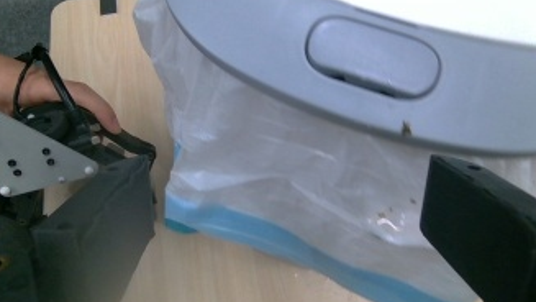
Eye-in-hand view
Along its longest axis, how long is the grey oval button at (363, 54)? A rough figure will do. Around 4 cm long.
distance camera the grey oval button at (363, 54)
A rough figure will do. Looks like 11 cm.
